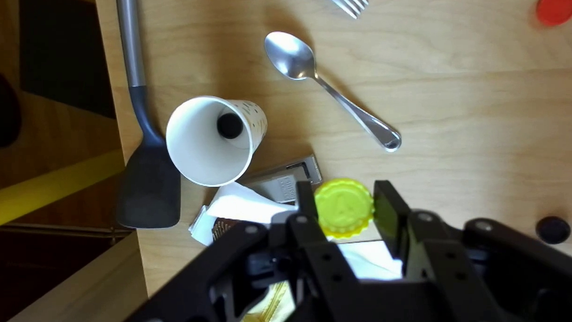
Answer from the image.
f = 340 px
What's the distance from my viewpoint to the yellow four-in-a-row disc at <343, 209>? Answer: 0.164 meters
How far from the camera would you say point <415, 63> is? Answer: 0.373 meters
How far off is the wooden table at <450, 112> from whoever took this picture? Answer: 0.378 meters
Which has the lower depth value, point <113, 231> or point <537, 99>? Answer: point <537, 99>
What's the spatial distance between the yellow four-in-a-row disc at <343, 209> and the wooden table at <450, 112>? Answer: 0.273 meters
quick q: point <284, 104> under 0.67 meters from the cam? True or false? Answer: true
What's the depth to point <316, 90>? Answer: 0.402 meters
